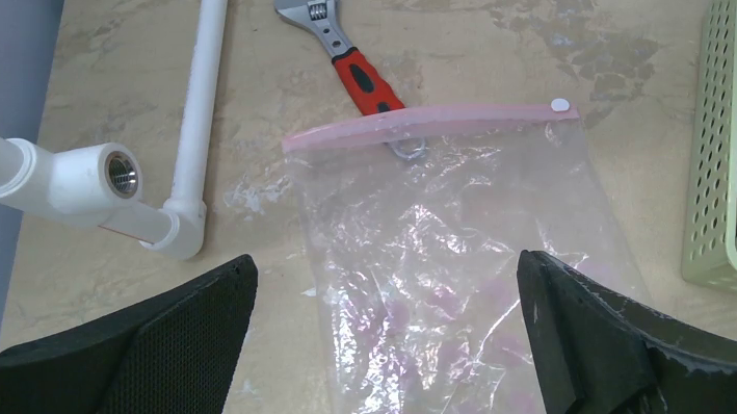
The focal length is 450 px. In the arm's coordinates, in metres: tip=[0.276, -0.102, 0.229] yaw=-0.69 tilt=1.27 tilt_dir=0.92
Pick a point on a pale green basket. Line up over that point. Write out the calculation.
Pale green basket: pixel (736, 264)
Where the gripper would land: (434, 333)
Offset right in the picture: about 0.186 m
Offset up in the picture: about 0.028 m
Picture right, in the arm's axes = (cos(yaw), sin(yaw)) = (cos(-0.69), sin(-0.69)) = (0.771, -0.637)
Picture up, in the arm's axes = (-sin(yaw), cos(yaw)) = (0.637, 0.771)
Move = offset right * picture right + offset up * picture up = 0.186 * (0.771, -0.637) + 0.028 * (0.637, 0.771) = (0.161, -0.097) m
Goal = tip + move = (0.276, -0.102) + (0.161, -0.097) = (0.437, -0.199) m
Distance to move = sqrt(0.161^2 + (-0.097)^2) = 0.188 m
Already lined up (within 0.02 m)? 0.188 >= 0.02, so no
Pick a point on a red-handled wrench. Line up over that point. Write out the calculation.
Red-handled wrench: pixel (308, 11)
Where the gripper would land: (434, 333)
Offset right in the picture: about -0.126 m
Offset up in the picture: about 0.315 m
Picture right, in the arm's axes = (cos(yaw), sin(yaw)) = (cos(-0.69), sin(-0.69)) = (0.771, -0.637)
Picture up, in the arm's axes = (-sin(yaw), cos(yaw)) = (0.637, 0.771)
Move = offset right * picture right + offset up * picture up = -0.126 * (0.771, -0.637) + 0.315 * (0.637, 0.771) = (0.104, 0.323) m
Goal = tip + move = (0.276, -0.102) + (0.104, 0.323) = (0.380, 0.221) m
Distance to move = sqrt(0.104^2 + 0.323^2) = 0.339 m
Already lined up (within 0.02 m)? 0.339 >= 0.02, so no
